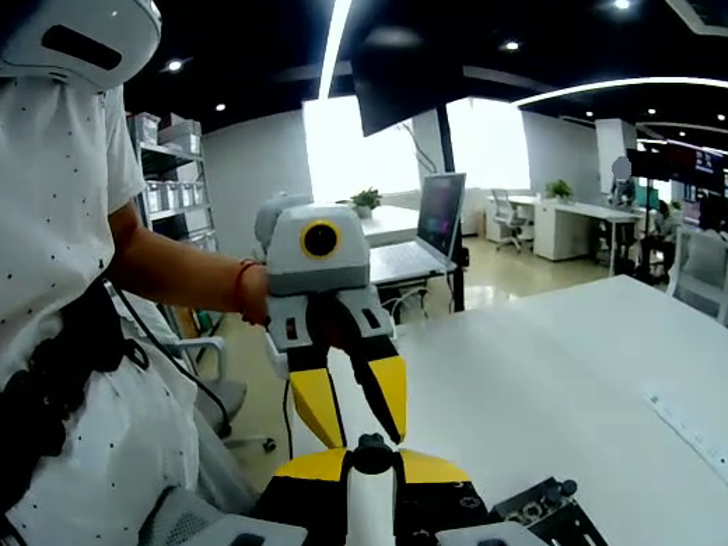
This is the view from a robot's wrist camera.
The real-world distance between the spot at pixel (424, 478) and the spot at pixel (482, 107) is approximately 5.48 m.
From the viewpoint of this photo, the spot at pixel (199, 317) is 2.17 m away.
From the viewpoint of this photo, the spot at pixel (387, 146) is 4.20 m away.
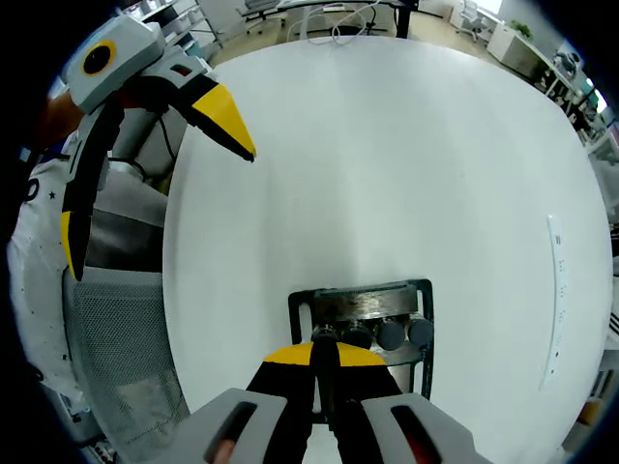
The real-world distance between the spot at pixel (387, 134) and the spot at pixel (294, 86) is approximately 0.17 m.
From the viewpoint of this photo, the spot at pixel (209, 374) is 0.19 m away.
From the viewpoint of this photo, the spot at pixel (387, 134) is 0.21 m away.
